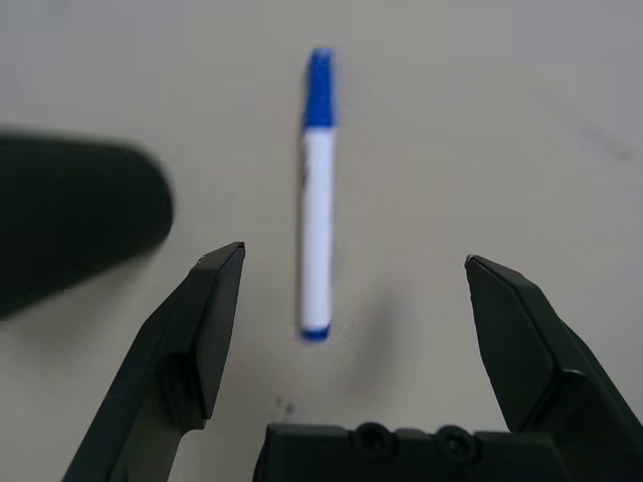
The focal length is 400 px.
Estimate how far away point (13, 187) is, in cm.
11.5
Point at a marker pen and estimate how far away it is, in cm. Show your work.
Position in the image: (318, 196)
Edge pixels: (298, 194), (334, 195)
Size in the image = √((334 - 298)² + (195 - 194)²) = 36 px
Physical size ≈ 1.8 cm
Distance from the camera = focal length × physical size / size in the image = 400 × 1.8 / 36 = 20.0 cm
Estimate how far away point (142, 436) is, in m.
0.07
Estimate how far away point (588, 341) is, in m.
0.18
